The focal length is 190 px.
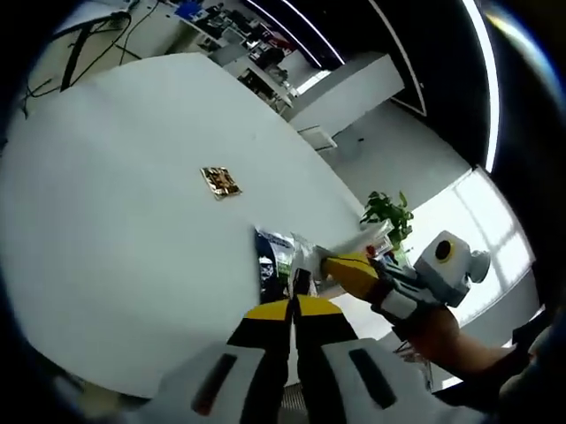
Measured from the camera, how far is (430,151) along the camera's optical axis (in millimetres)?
2274

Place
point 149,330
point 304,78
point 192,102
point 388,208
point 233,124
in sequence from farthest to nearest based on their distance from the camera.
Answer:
point 304,78, point 388,208, point 233,124, point 192,102, point 149,330

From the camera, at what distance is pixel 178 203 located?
21.6 cm

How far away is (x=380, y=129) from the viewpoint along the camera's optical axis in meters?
3.042

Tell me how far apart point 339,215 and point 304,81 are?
599.4 cm

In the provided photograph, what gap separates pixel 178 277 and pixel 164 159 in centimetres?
17.3

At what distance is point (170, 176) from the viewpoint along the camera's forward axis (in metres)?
0.224

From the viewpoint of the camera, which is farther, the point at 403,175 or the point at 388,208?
the point at 403,175

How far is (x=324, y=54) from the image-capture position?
4.208 m

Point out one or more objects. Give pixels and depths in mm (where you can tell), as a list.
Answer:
- small gold sachet [220, 182]: 305 mm
- potted plant [389, 214]: 952 mm
- white desk [105, 220]

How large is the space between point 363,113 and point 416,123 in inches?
45.08

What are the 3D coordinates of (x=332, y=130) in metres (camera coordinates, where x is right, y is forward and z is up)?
(0.783, 2.884, 1.376)

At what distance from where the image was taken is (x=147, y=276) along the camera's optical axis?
0.138 m

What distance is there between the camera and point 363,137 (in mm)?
3214

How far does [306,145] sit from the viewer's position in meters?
1.122

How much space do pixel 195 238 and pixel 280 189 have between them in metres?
0.295

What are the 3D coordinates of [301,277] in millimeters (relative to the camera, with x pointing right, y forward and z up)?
(11, 141, -52)

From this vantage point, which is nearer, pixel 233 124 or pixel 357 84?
pixel 233 124
